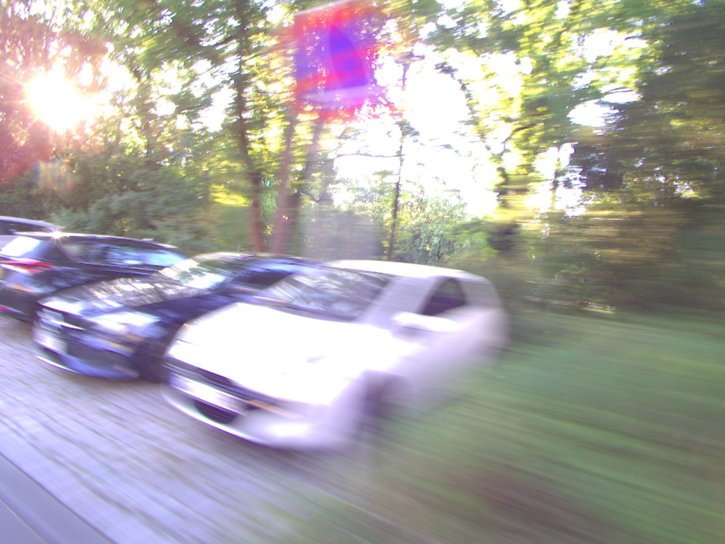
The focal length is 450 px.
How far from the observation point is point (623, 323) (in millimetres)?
6440

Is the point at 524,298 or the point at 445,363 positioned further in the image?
the point at 524,298

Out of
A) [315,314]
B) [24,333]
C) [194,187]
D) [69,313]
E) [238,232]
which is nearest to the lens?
[315,314]

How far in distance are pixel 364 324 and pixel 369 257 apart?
5968mm

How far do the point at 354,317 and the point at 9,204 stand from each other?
2141 centimetres

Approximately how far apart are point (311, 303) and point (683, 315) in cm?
372

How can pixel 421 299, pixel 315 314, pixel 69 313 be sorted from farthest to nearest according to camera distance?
pixel 69 313 → pixel 421 299 → pixel 315 314

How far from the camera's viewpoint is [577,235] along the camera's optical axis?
538 centimetres

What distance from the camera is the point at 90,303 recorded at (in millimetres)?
4679

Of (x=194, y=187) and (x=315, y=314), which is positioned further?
(x=194, y=187)

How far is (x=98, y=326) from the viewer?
4442 millimetres

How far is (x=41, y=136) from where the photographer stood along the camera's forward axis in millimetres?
19063

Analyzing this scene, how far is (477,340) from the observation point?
502cm

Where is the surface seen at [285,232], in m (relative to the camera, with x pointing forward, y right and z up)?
(10.96, -1.84, 0.92)

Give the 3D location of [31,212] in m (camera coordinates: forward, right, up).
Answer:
(21.20, -15.16, 2.62)

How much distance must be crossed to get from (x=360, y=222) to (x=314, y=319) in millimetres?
5635

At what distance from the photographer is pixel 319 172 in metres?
10.7

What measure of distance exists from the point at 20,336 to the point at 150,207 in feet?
35.4

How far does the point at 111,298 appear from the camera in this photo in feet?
15.9

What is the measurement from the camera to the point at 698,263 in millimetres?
4354

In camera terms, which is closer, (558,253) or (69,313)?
(69,313)

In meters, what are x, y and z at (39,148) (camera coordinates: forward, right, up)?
(19.82, -13.81, 5.06)

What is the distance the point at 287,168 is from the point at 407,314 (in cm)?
752
